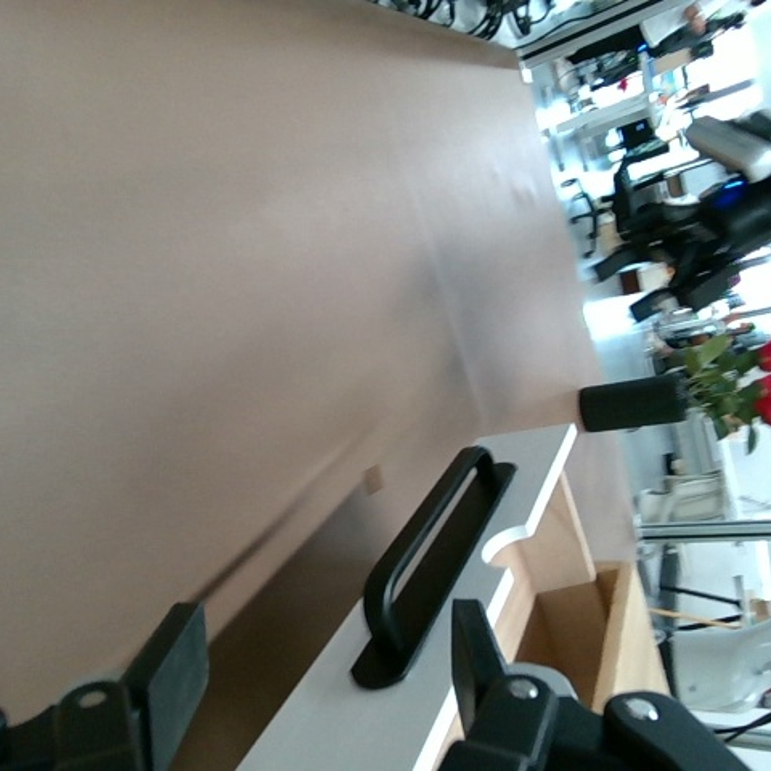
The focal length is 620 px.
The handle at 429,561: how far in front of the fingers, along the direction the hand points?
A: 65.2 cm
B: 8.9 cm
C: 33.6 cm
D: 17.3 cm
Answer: D
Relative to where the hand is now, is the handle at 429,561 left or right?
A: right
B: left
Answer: A
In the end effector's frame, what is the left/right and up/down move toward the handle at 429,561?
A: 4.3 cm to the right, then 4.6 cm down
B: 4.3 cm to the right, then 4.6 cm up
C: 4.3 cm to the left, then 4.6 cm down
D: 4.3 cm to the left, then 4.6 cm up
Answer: A
